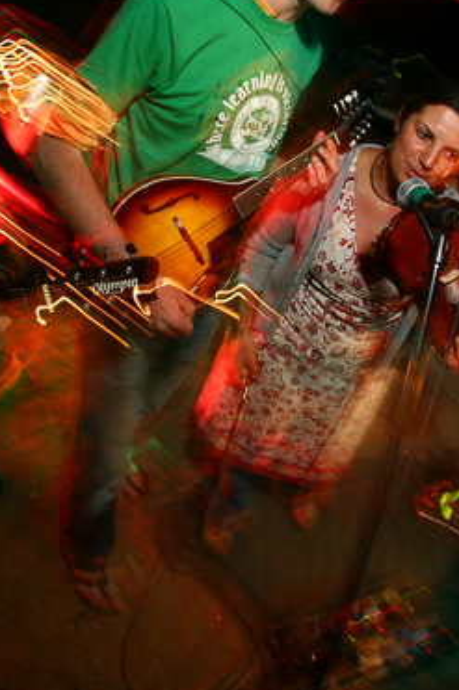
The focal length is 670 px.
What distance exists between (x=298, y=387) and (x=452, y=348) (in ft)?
2.68

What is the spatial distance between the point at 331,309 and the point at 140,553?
1.55m

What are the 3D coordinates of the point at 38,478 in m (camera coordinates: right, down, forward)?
(-0.94, 0.64, 3.61)

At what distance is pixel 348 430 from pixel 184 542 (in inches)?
39.1

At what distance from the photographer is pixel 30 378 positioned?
4.15m

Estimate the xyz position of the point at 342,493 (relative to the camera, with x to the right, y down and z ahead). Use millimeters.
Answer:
(659, 832, 4027)

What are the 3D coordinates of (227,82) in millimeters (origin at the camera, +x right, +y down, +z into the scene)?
(-12, -929, 2277)

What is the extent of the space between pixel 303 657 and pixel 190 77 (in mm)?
2490

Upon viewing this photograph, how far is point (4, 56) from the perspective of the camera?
3984 mm

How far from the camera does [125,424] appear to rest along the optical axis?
2.76 metres

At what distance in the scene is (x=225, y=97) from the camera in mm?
2313

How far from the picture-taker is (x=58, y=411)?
3.97 meters

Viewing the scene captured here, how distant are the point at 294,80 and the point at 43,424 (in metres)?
2.35

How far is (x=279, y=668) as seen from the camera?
10.5 feet

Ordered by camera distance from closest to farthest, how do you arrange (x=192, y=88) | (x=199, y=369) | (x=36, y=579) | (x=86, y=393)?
(x=192, y=88) → (x=86, y=393) → (x=36, y=579) → (x=199, y=369)

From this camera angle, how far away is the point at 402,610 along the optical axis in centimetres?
357

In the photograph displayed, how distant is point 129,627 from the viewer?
10.6ft

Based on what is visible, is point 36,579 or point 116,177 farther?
point 36,579

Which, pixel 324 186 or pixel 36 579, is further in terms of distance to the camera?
pixel 36 579

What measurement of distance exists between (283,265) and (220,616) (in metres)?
1.67

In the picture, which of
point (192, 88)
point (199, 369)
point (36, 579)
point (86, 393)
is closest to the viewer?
point (192, 88)

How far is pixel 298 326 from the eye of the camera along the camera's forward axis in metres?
2.88

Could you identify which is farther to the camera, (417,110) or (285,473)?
(285,473)
